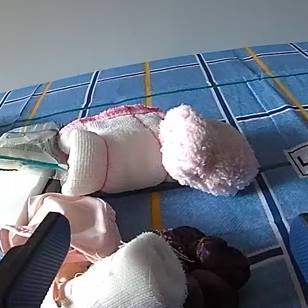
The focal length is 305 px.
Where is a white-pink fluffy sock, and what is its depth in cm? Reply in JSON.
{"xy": [205, 157], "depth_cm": 18.8}
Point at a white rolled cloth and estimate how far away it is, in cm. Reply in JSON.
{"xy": [116, 291], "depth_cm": 10.7}
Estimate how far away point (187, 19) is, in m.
0.434
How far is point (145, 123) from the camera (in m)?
0.253
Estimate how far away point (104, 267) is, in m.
0.118
